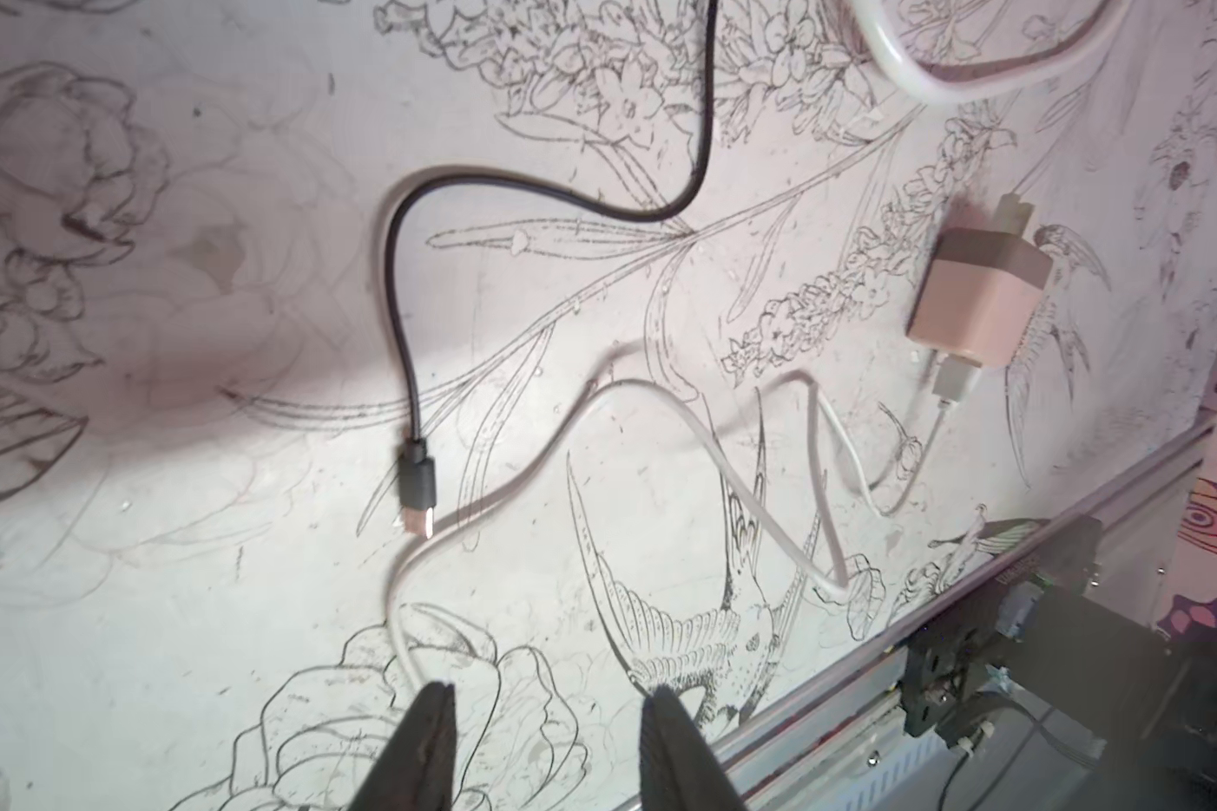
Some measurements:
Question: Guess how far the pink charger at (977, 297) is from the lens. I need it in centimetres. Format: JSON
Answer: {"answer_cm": 22.3}

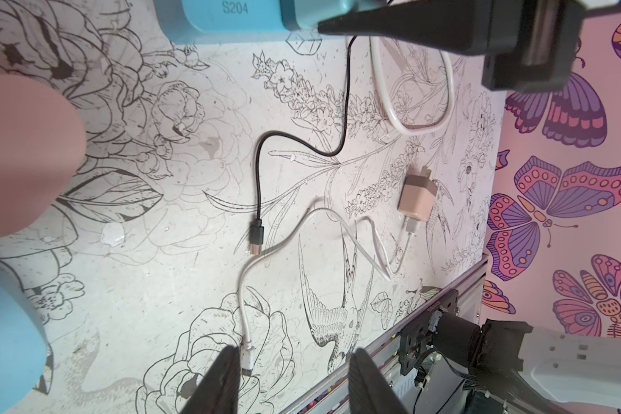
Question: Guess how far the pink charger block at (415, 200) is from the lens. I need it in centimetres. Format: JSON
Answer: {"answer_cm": 33.5}

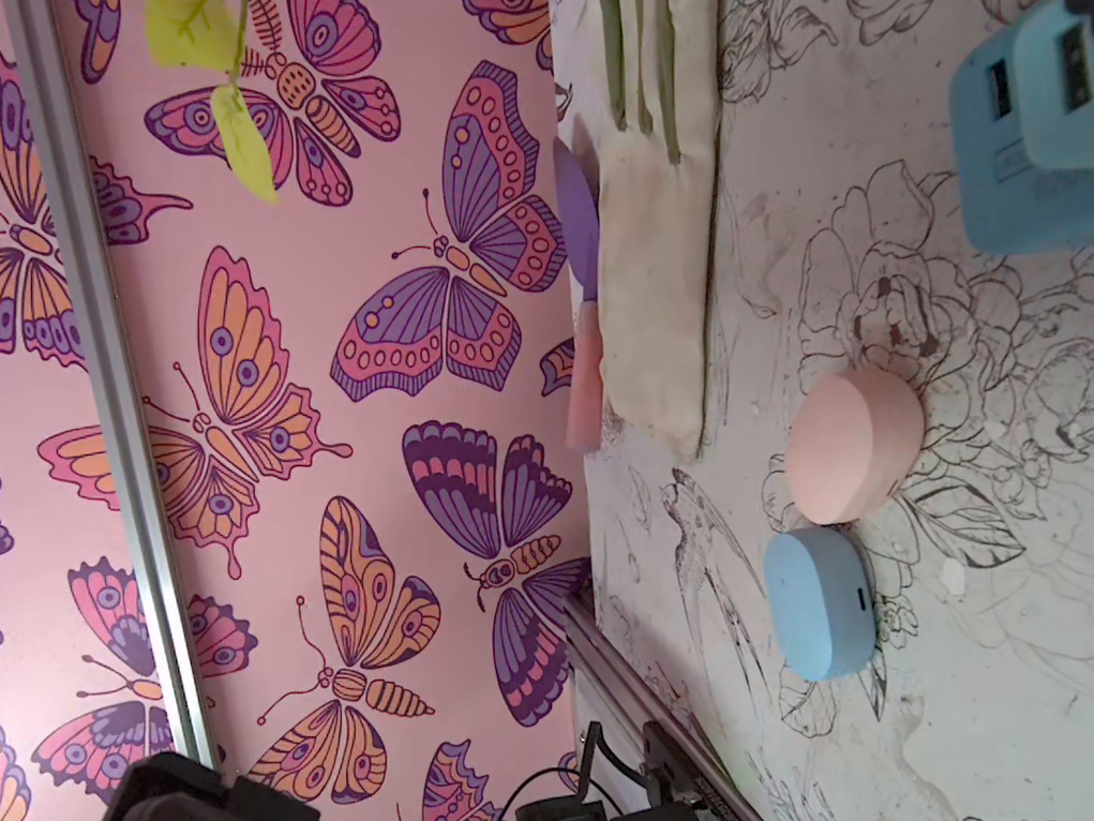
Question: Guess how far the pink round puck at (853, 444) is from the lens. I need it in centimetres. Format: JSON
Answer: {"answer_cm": 25.5}

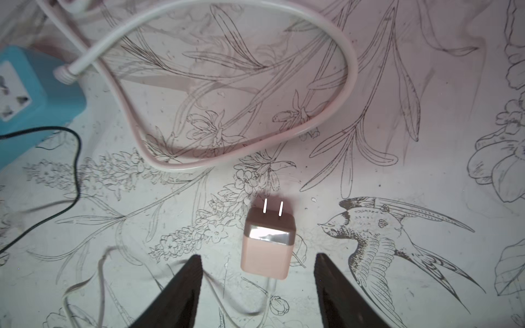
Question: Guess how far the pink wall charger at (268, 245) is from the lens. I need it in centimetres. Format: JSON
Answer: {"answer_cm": 14.4}

